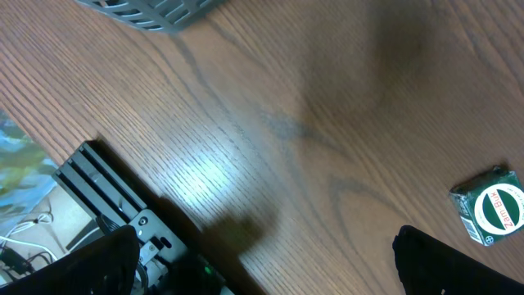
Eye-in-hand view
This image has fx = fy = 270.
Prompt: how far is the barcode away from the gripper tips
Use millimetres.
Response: 312 mm

